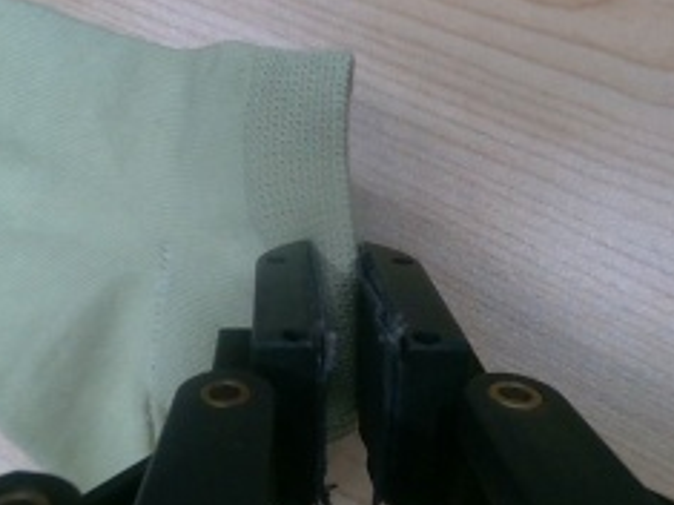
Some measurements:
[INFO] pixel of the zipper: Not in frame.
[INFO] camera-to-ribbed cuff at (296, 127) distance (cm): 10.3
